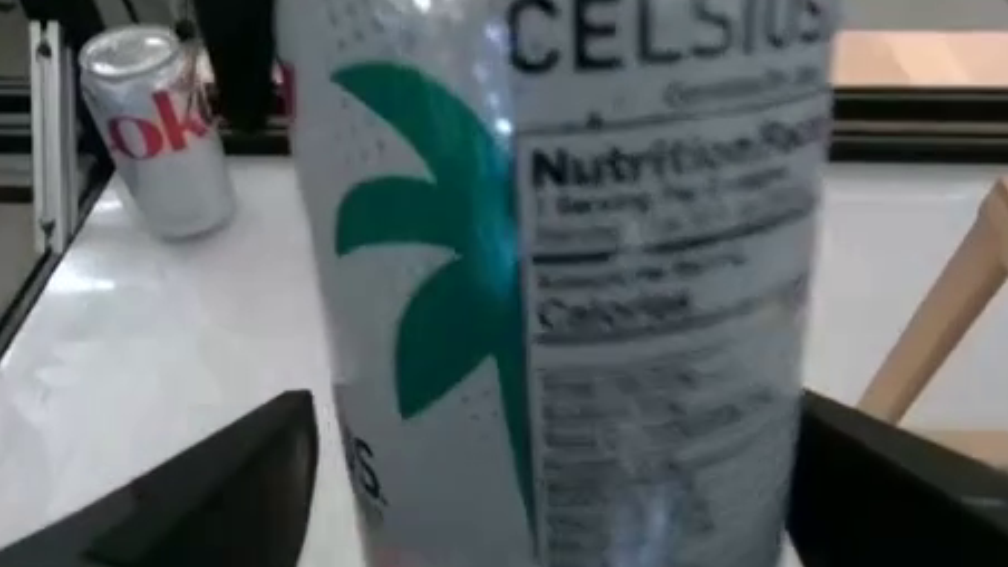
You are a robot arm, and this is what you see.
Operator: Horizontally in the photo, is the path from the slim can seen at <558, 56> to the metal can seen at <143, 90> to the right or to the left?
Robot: Left.
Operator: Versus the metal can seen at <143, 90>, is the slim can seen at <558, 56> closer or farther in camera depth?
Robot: Closer.
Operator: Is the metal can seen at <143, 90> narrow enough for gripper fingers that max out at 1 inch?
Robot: No.
